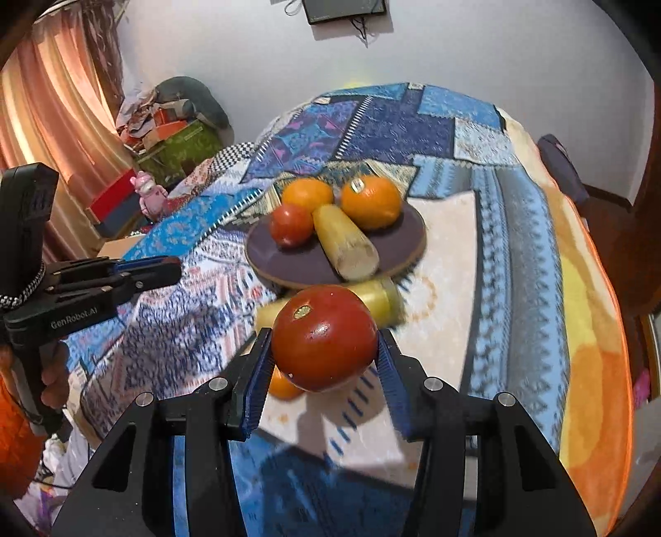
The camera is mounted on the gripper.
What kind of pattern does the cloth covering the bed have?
Patchwork of blue prints
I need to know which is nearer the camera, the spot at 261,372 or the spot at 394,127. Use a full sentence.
Of the two, the spot at 261,372 and the spot at 394,127, the one nearest the camera is the spot at 261,372.
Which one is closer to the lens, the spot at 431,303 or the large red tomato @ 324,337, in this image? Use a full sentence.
Between the spot at 431,303 and the large red tomato @ 324,337, the one closer to the camera is the large red tomato @ 324,337.
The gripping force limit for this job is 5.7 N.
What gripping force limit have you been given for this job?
The gripping force limit is 5.7 N.
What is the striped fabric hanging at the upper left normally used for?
Covering a window
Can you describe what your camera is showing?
Your gripper is at a large red tomato above a patterned cloth, with a plate of fruit and vegetables behind it and a second gripper at the left.
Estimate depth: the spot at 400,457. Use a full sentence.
The estimated depth of the spot at 400,457 from the camera is 0.12 meters.
